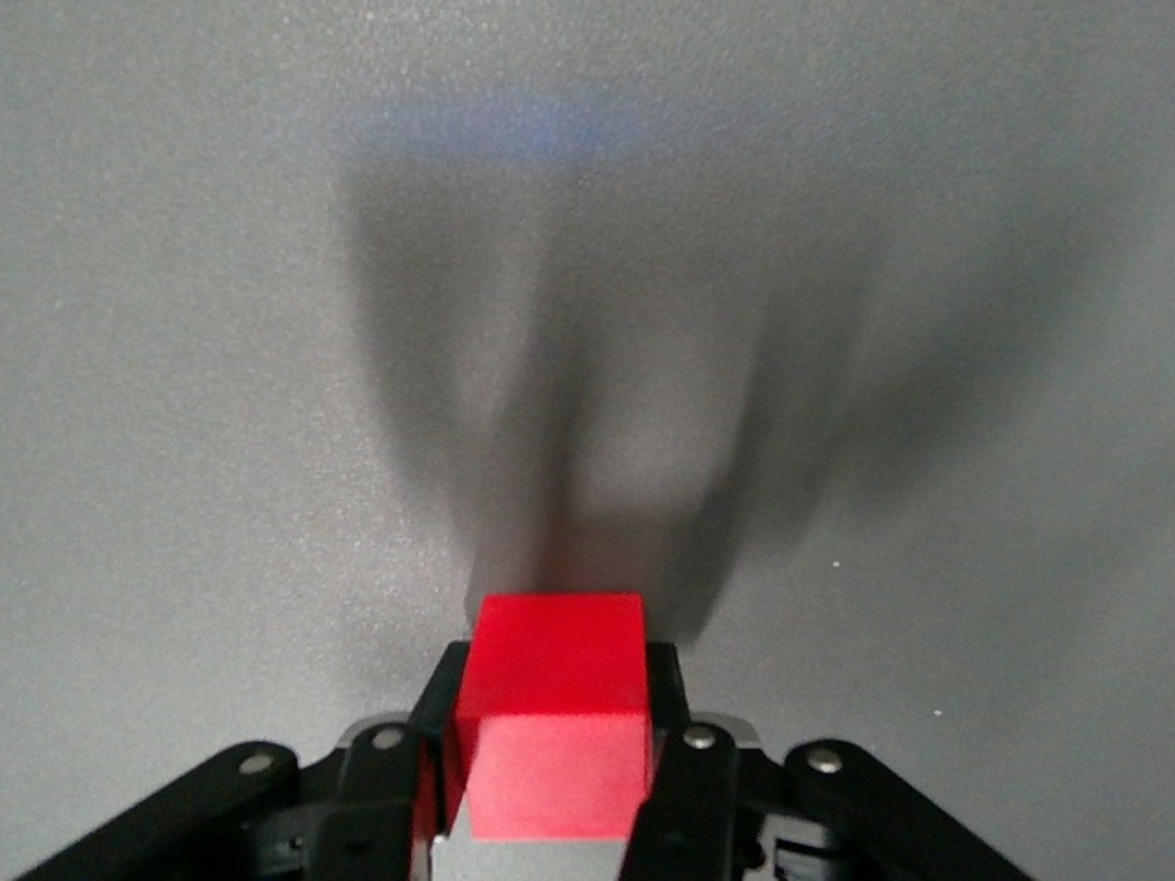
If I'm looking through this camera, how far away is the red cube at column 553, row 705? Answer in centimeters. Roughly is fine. About 13 centimeters.
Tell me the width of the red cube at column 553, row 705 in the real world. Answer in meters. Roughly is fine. Maybe 0.03 meters.
